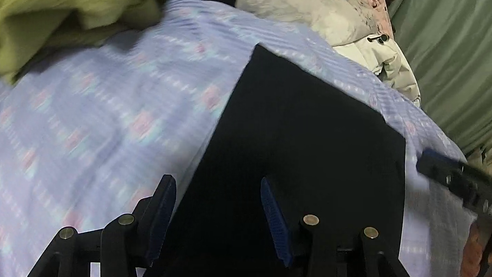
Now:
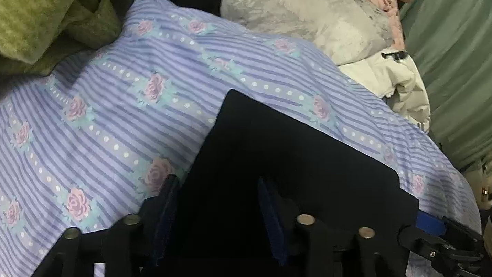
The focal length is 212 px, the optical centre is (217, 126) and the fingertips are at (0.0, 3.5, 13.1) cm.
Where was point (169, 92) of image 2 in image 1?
[212, 51]
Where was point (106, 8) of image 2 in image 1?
out of view
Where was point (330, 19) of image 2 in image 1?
[323, 11]
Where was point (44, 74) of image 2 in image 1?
[98, 45]
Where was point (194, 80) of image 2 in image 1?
[229, 44]
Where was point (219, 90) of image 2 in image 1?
[247, 50]
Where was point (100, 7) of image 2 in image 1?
out of view
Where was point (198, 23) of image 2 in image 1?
[224, 12]
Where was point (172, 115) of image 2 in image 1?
[215, 64]
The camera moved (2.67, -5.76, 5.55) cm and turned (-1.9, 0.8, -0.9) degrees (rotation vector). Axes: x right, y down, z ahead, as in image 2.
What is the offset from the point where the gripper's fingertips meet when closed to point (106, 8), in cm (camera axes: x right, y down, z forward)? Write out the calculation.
In image 1: out of view, so can't triangulate
Estimated depth ≈ 17.1 cm
Right of the camera ≈ -11.5 cm
Down from the camera ≈ -12.1 cm
Offset = (right, down, depth) − fingertips = (-11.5, -12.1, 17.1) − (0.0, 3.5, 13.1) = (-11.5, -15.6, 4.0) cm
Between the fingers? no
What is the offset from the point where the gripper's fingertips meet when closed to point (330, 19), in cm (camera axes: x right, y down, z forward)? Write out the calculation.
In image 1: (323, 11)
Lens distortion: too large to triangulate
Estimated depth ≈ 21.9 cm
Right of the camera ≈ 14.5 cm
Down from the camera ≈ -13.7 cm
Offset = (right, down, depth) − fingertips = (14.5, -13.7, 21.9) − (0.0, 3.5, 13.1) = (14.5, -17.2, 8.8) cm
Between the fingers? no
